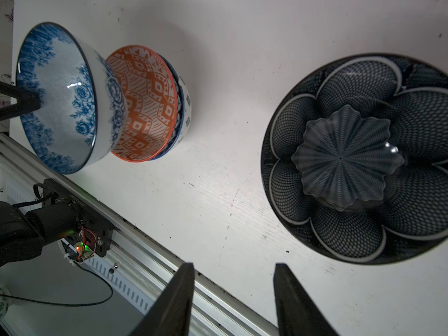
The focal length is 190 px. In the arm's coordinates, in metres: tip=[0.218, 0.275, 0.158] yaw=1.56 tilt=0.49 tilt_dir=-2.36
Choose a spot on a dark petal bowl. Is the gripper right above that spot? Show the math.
Dark petal bowl: pixel (432, 127)
Going straight down, the gripper lands at: (273, 194)
Error right in the image ≈ 0.102 m
Error up in the image ≈ 0.070 m
Image right, in the arm's axes = (cos(yaw), sin(yaw)) = (cos(1.56), sin(1.56)) = (0.011, 1.000)
Image up, in the arm's axes = (-sin(yaw), cos(yaw)) = (-1.000, 0.011)
Move = error right · image right + error up · image up = 0.102 · (0.011, 1.000) + 0.070 · (-1.000, 0.011) = (-0.069, 0.103) m
Goal = tip + move = (0.218, 0.275) + (-0.069, 0.103) = (0.149, 0.378) m
Distance to move = √((-0.069)² + 0.103²) = 0.124 m
Lined up (within 0.02 m)? 0.124 ≥ 0.02, so no
